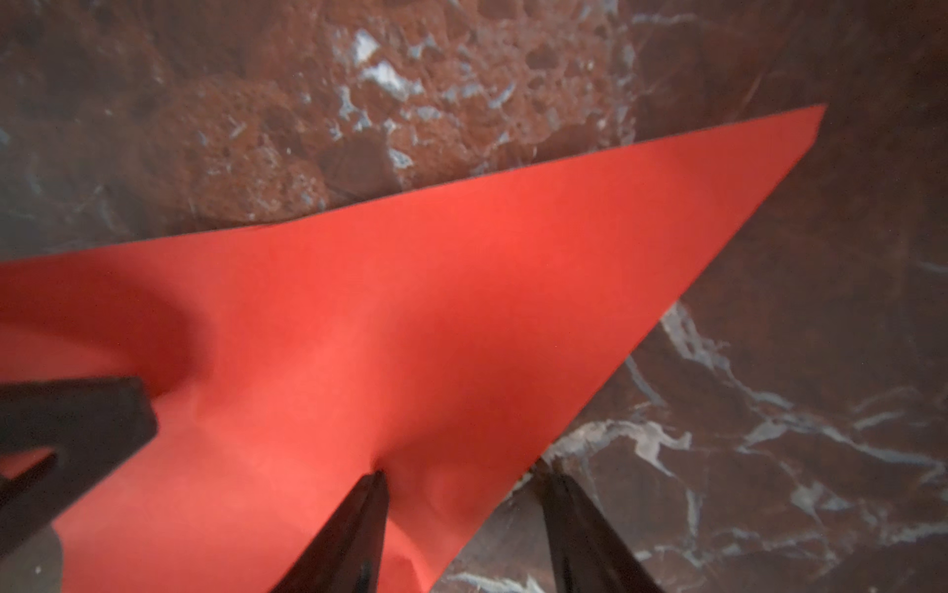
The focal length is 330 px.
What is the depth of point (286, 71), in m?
0.08
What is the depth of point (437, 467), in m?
0.09
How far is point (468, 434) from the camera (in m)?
0.09
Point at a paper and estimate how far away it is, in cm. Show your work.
Position in the image: (403, 334)
Edge pixels: (401, 195), (468, 539)
Span in the image = sqrt((468 - 401)**2 + (539 - 195)**2) = 350 px
Actual span ~ 9.3 cm
Depth = focal length * actual span / span in the image = 330 * 9.3 / 350 = 8.8 cm
